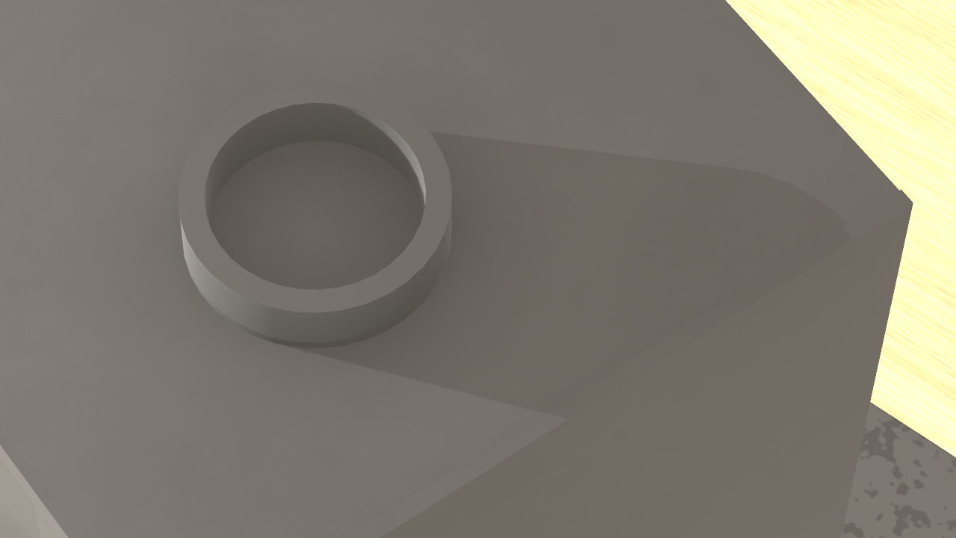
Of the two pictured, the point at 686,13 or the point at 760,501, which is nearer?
the point at 686,13

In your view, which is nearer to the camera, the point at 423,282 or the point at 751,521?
the point at 423,282

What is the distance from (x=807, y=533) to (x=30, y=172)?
14.72 inches

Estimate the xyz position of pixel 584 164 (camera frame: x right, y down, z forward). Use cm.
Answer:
(3.8, -3.7, 128.1)

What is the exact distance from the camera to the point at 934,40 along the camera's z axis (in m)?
2.49

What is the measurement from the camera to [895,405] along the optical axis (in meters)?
2.34

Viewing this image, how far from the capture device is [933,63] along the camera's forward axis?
2.48 metres

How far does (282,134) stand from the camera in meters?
1.28

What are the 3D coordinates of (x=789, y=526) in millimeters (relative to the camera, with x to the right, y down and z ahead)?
(124, 103, 1445)

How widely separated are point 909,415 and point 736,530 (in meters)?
0.94

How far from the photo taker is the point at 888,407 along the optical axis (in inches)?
92.19

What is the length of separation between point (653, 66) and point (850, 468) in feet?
0.72

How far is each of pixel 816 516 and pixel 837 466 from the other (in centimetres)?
3.6

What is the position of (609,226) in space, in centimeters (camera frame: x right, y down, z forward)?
(4.6, -1.5, 126.7)

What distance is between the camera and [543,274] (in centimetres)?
125.7

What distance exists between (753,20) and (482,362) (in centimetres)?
129.1

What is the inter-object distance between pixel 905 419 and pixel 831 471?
3.020 feet

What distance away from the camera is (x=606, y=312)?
1.25 m

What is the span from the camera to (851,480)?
1.45 metres

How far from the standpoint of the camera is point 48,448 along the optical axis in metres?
1.22
